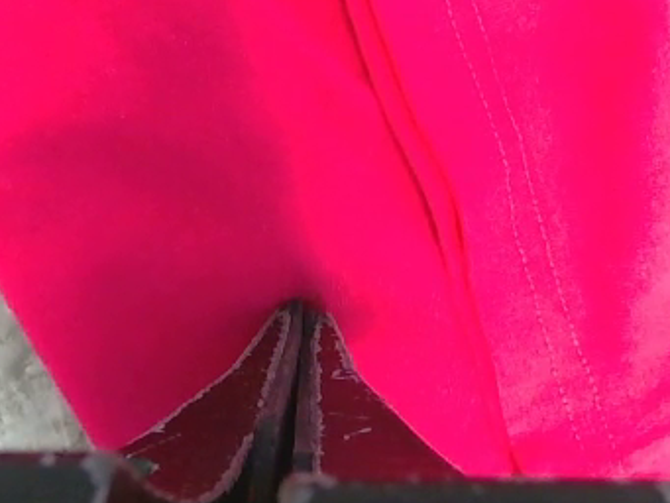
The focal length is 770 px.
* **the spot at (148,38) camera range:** 12.2cm
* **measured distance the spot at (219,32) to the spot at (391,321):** 6.6cm
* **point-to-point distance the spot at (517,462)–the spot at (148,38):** 12.5cm
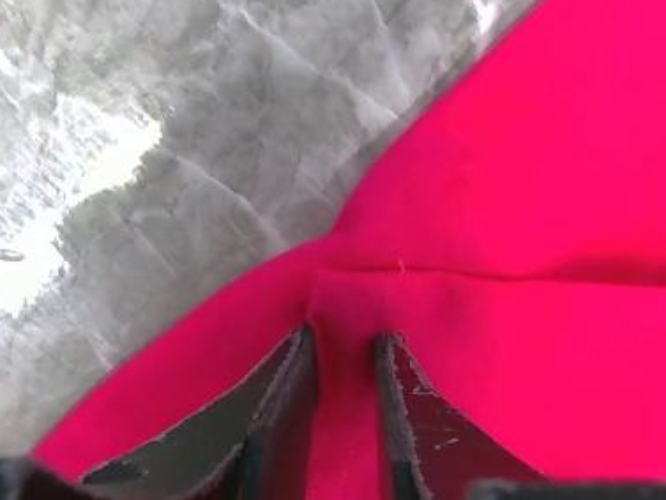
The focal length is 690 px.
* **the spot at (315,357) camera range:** 13.6cm
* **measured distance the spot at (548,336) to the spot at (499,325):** 1.3cm
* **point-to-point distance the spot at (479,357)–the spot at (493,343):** 0.5cm
